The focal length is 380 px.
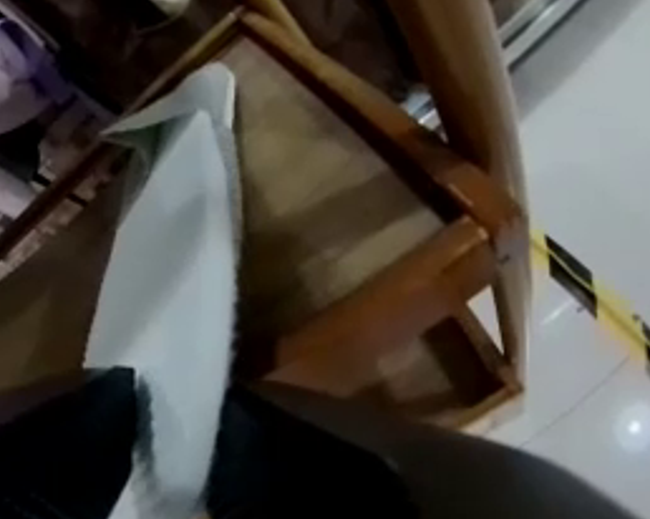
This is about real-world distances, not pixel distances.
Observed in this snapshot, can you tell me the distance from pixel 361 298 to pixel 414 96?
1.620 feet

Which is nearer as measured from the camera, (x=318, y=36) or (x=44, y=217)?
(x=44, y=217)

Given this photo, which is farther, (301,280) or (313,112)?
(313,112)

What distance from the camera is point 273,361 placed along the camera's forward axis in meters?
0.129

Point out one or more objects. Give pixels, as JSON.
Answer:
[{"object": "pale white slipper", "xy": [185, 253]}]

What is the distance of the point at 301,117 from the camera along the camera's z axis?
0.196m

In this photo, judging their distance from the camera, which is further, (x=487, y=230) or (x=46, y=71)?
(x=46, y=71)

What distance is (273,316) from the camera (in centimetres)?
14.6

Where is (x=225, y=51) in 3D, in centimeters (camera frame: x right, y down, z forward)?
(-7.3, -17.2, 28.0)

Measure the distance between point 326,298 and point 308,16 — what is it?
35.7 centimetres

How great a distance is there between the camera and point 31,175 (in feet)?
1.510

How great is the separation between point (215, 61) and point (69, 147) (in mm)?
608

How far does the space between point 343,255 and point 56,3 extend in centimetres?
39.7

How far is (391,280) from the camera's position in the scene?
12.2cm

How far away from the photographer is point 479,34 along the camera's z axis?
3.50 inches

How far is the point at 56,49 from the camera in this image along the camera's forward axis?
32.8 cm

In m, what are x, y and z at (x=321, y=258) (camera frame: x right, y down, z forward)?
(-0.001, 0.000, 0.150)

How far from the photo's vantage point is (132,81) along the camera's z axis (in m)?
0.366
